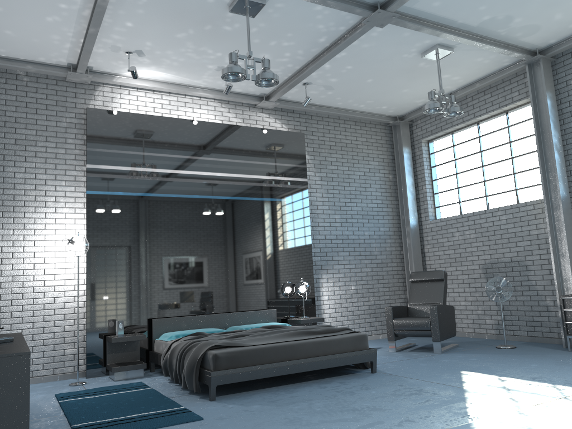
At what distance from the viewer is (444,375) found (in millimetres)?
5062

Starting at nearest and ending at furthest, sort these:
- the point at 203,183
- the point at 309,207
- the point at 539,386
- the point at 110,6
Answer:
the point at 539,386 → the point at 110,6 → the point at 203,183 → the point at 309,207

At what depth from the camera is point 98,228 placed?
6.45m

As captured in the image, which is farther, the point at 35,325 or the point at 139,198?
the point at 139,198

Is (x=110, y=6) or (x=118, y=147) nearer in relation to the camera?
(x=110, y=6)

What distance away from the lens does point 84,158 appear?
664 centimetres

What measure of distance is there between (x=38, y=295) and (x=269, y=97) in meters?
4.36

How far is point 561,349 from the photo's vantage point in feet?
20.6

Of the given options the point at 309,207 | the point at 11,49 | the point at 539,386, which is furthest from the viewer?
the point at 309,207

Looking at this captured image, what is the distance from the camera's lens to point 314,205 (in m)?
8.31

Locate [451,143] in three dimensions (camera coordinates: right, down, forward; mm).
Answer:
(2907, -1245, 8725)

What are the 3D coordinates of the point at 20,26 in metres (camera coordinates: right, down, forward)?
(-2.94, -2.08, 5.49)

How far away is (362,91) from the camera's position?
7.94m

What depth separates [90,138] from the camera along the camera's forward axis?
658 centimetres

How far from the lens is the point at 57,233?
634 centimetres

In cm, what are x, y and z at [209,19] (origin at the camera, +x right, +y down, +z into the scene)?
(-86, -219, 557)

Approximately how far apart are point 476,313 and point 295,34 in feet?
16.9

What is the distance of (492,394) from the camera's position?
4.12m

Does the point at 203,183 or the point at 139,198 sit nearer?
the point at 139,198

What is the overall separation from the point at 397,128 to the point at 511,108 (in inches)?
86.2

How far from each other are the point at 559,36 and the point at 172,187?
554 cm

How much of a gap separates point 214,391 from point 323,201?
4.52 metres

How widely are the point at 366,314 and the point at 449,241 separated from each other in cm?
190
